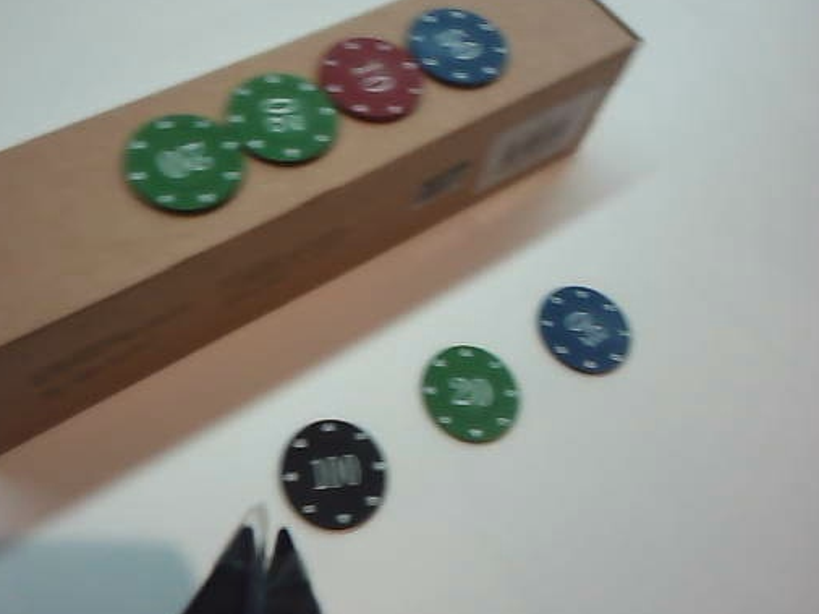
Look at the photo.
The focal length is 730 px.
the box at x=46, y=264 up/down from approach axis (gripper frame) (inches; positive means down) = 1.0
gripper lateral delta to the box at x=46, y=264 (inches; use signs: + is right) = -3.0
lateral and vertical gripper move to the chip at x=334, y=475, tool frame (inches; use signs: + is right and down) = [0.3, 4.5]
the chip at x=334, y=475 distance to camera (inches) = 10.3
